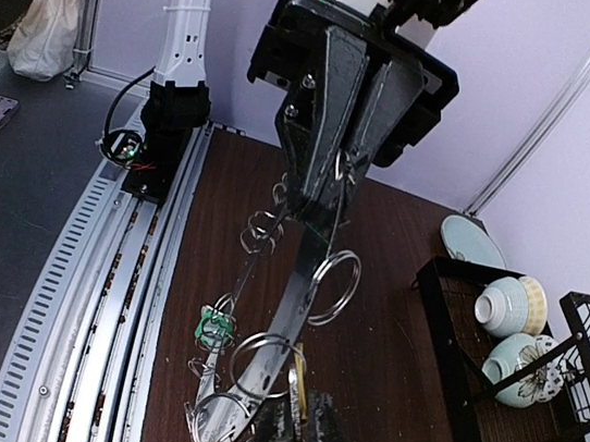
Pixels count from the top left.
**In this picture, how far from the camera is the point at [348, 52]?
A) 248 millimeters B) 141 millimeters**
B) 141 millimeters

**Tell me the distance between the point at [487, 440] and the point at [51, 21].
A) 2166 millimeters B) 1013 millimeters**
B) 1013 millimeters

**What's the straight distance from the point at [348, 52] over to the point at [560, 408]?
A) 716 millimeters B) 1017 millimeters C) 1444 millimeters**
A) 716 millimeters

**Give me the depth of the point at [589, 77].
A) 1171 millimeters B) 329 millimeters C) 621 millimeters**
C) 621 millimeters

**Looking at this photo, what's the depth of the point at [51, 21]?
A) 1041 millimeters B) 722 millimeters C) 501 millimeters**
C) 501 millimeters

**Is the gap between the camera and the point at [528, 115] smaller than 1000 millimeters?
A) No B) Yes**
B) Yes

